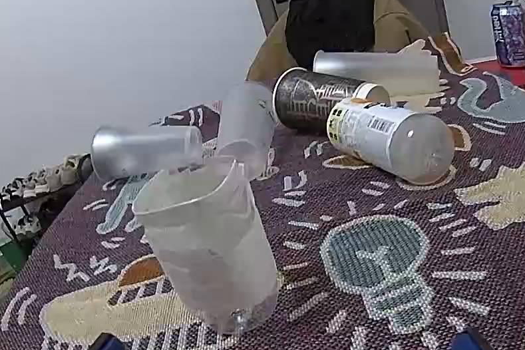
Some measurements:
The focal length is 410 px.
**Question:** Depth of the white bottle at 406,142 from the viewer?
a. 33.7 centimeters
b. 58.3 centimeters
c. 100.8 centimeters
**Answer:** a. 33.7 centimeters

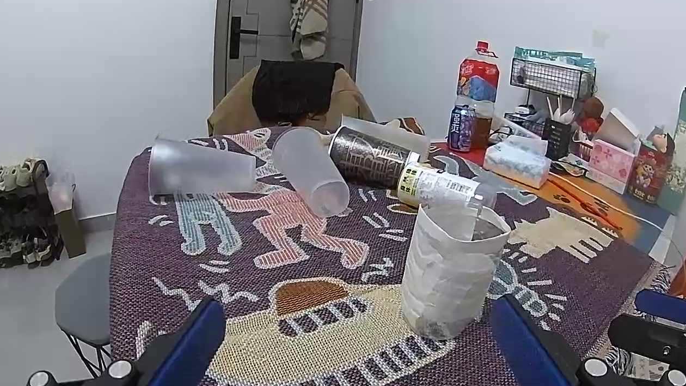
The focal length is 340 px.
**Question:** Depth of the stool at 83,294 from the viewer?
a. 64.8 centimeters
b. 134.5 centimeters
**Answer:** a. 64.8 centimeters

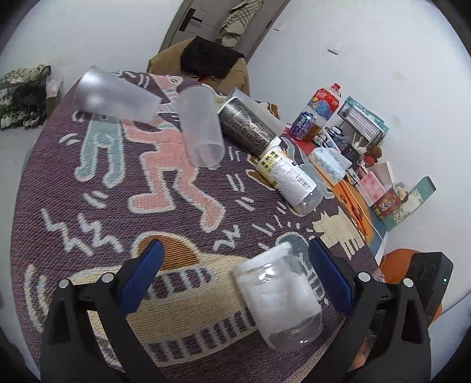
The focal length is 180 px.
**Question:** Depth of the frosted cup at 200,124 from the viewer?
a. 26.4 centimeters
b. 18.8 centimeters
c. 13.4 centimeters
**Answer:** a. 26.4 centimeters

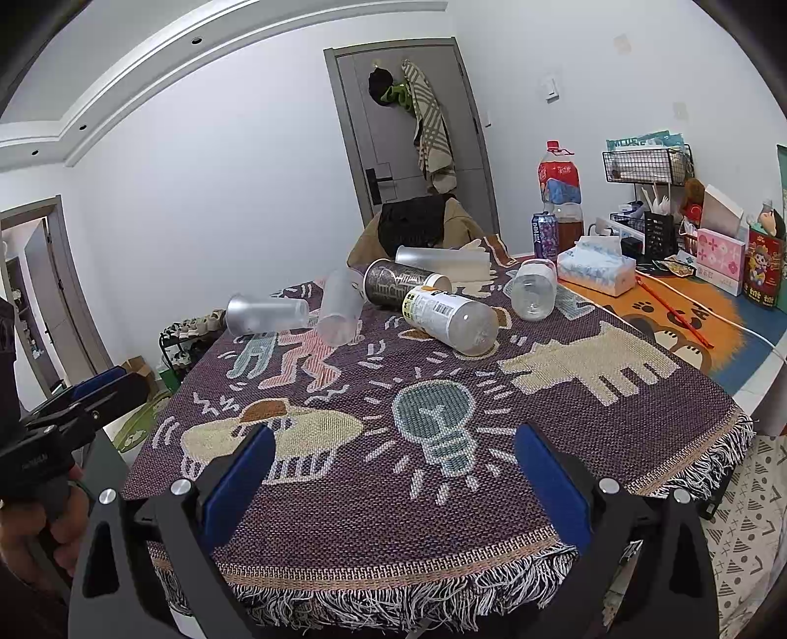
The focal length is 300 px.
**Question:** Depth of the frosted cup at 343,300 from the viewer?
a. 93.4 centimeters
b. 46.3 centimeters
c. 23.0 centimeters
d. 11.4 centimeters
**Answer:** b. 46.3 centimeters

